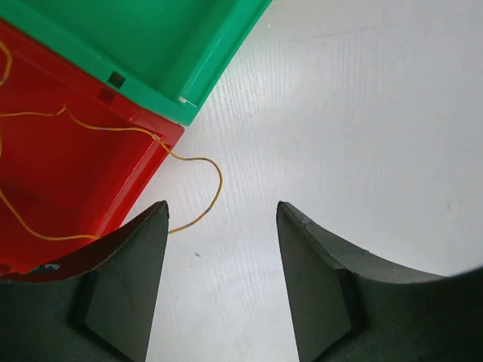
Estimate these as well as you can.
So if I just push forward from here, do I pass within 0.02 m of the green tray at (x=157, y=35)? No
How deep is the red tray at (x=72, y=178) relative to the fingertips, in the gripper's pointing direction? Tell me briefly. Around 0.066 m forward.
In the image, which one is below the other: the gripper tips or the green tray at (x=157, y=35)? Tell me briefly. In the image, the gripper tips are below the green tray at (x=157, y=35).
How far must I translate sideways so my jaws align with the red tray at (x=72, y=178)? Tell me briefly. Looks like 0.110 m left.
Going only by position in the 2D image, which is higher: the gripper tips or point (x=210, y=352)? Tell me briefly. The gripper tips are higher in the 2D image.
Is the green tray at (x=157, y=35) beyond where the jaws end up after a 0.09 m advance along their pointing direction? Yes
